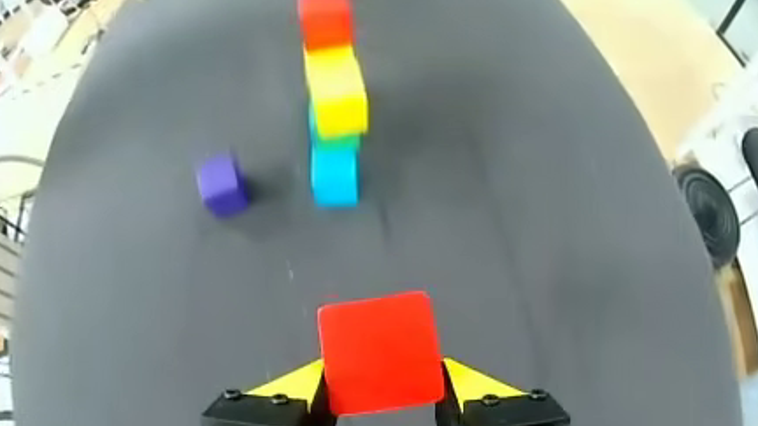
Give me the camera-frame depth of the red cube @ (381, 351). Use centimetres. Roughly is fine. 10 centimetres
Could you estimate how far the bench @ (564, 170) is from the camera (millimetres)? 291 millimetres
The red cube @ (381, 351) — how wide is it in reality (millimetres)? 32 millimetres
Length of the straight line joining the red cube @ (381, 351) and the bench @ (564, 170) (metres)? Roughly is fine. 0.26 metres
